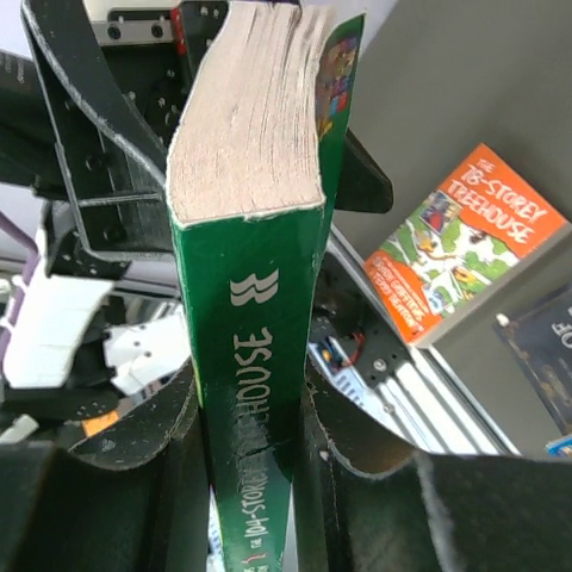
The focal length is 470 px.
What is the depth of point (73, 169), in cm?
18.6
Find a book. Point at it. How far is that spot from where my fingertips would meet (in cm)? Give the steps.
Where the fingertips would meet: at (255, 353), depth ≈ 14.9 cm
Book: at (485, 225), depth ≈ 48.4 cm
Ahead = object depth − fingertip depth = 48.4 − 14.9 = 33.5 cm
Right of the fingertips ≈ 23.2 cm
Down from the fingertips ≈ -8.7 cm
Straight-line distance = √(ahead² + right² + down²) = √(33.5² + 23.2² + (-8.7)²) = 41.7 cm
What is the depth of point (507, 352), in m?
0.474
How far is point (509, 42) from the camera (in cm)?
51.5
